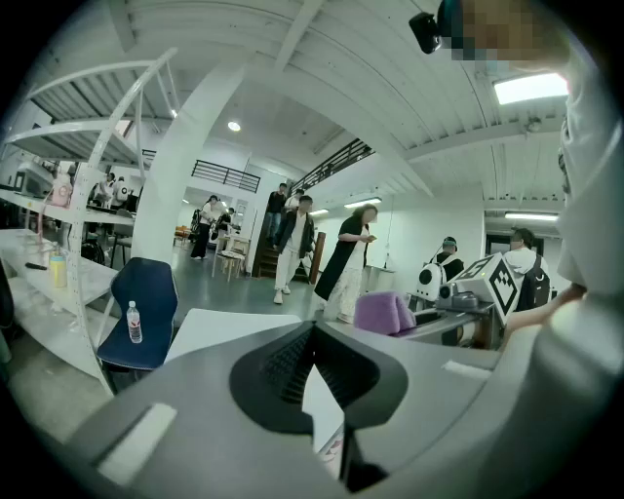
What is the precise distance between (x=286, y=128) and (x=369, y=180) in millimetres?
3727

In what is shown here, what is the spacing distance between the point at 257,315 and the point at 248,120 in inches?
239.38

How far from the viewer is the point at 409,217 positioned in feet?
9.245

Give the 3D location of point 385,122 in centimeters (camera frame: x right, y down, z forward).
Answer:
(91.6, -160.0, 141.0)

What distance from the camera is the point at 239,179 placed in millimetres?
5445

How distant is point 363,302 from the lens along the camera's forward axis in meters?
0.144

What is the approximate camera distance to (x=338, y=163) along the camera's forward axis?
3.765 meters

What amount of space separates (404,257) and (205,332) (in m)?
3.272

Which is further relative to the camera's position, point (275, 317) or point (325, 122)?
point (325, 122)

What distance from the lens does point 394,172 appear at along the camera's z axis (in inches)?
91.50

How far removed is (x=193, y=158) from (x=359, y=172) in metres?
2.898

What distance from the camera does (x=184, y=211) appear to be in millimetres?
4519

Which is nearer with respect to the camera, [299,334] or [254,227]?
[299,334]

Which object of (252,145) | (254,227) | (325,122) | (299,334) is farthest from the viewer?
(252,145)

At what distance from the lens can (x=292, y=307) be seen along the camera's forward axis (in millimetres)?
1912

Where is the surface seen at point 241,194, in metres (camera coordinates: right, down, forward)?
(-2.958, -2.241, 5.538)

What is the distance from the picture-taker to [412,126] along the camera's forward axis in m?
1.322

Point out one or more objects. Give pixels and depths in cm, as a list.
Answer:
- cloth [385,313]: 12.2 cm
